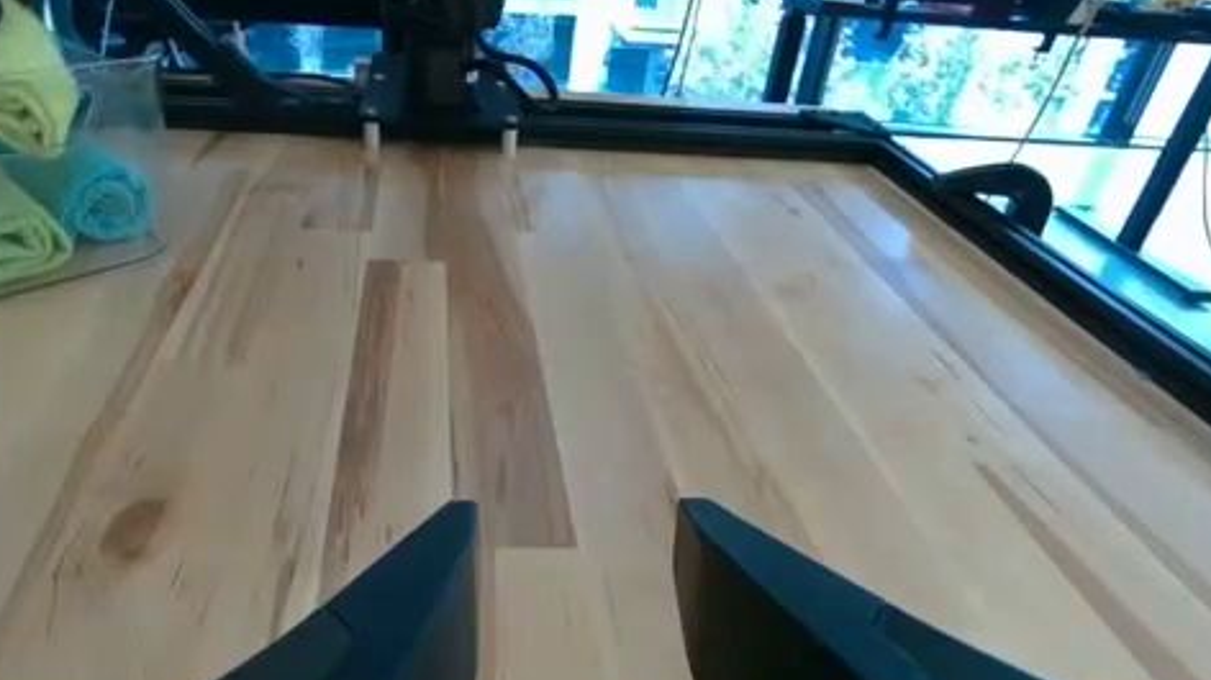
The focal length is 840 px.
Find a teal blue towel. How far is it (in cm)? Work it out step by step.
Location: (88, 186)
Edge pixels: (53, 214), (109, 155)
Apparent size = sqrt((109 - 53)^2 + (214 - 155)^2) = 81 px
Real size: about 4.4 cm
Depth = focal length * real size / apparent size = 840 * 4.4 / 81 = 45.6 cm
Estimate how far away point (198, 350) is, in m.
0.38
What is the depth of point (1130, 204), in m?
3.22
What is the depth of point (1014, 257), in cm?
53.5
